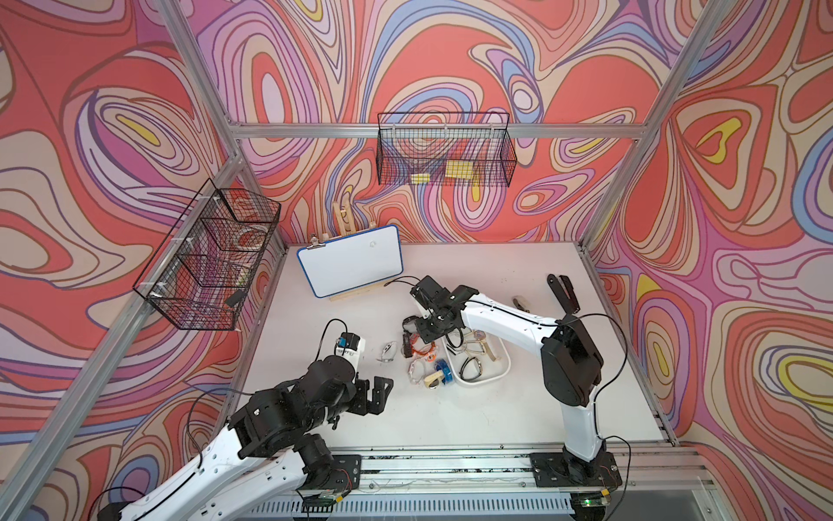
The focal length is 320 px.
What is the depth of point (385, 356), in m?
0.929
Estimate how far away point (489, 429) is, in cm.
82.1
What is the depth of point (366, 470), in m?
0.765
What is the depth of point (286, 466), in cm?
61.8
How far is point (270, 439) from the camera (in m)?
0.442
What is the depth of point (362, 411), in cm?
58.8
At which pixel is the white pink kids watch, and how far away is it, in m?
(415, 370), 0.905 m
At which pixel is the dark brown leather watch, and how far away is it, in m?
(407, 345), 0.906 m
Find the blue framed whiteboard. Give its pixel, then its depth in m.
(349, 262), 0.912 m
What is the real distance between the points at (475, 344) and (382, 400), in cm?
42.1
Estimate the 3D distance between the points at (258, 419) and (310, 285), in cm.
56.2
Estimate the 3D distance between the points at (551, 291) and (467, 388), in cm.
45.9
